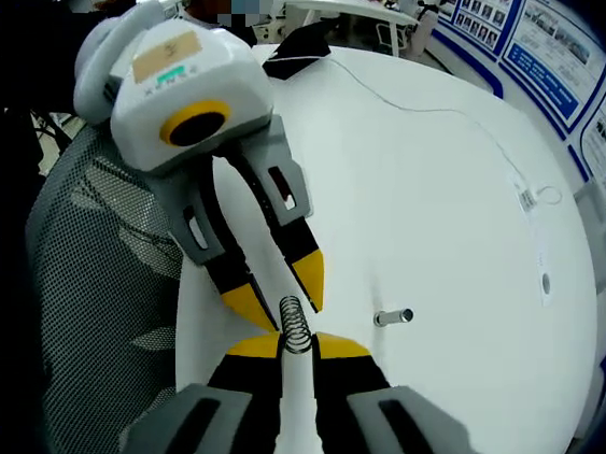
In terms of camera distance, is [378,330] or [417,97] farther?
[417,97]

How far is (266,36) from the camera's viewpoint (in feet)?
7.251

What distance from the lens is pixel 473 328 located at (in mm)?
205

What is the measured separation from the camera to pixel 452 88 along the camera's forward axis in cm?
46.2

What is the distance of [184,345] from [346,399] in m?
0.205

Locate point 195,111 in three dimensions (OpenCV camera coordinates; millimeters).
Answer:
(-35, -38, 62)

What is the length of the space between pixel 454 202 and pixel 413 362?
227 millimetres

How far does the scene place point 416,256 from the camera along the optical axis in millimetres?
243

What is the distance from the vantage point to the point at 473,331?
0.667 feet

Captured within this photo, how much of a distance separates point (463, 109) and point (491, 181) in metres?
0.243

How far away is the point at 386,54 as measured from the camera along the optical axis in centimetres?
161.0

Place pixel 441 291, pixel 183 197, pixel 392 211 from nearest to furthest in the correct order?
pixel 183 197 → pixel 441 291 → pixel 392 211

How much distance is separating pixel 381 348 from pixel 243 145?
0.719 feet

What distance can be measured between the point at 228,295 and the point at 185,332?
12.1 centimetres

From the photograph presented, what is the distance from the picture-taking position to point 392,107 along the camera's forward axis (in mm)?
370

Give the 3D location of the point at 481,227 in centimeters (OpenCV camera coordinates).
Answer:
(27.1, 0.1, 26.7)

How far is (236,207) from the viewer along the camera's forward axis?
259 mm

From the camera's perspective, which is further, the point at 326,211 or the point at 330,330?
the point at 326,211

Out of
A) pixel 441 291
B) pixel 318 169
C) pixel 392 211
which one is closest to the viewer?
pixel 441 291

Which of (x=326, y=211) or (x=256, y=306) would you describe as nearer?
(x=256, y=306)

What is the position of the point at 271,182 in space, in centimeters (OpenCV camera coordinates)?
(-1.8, -2.5, 12.6)

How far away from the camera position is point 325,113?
1.124 ft

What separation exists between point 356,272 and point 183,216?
17.9cm
